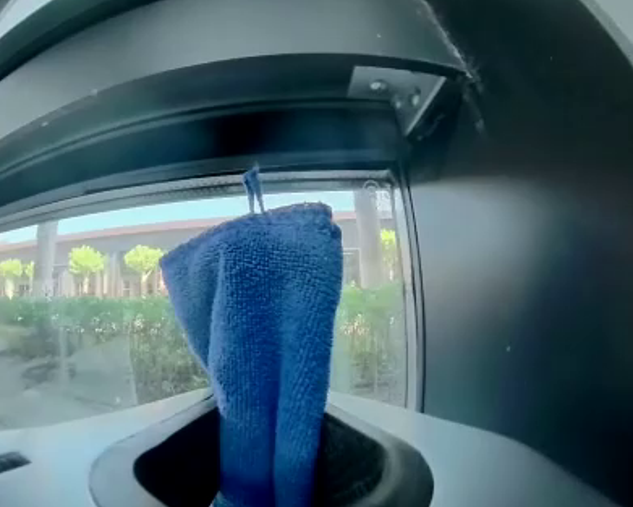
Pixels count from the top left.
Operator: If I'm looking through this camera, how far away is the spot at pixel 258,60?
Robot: The depth is 0.07 metres.
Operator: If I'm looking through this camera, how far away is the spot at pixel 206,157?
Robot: The depth is 0.13 metres.
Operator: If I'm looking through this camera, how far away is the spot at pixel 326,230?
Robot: The depth is 0.08 metres.
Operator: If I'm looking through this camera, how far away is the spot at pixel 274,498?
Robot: The depth is 0.06 metres.
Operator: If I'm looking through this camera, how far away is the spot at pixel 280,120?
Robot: The depth is 0.12 metres.
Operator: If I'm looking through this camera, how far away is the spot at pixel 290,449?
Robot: The depth is 0.06 metres.
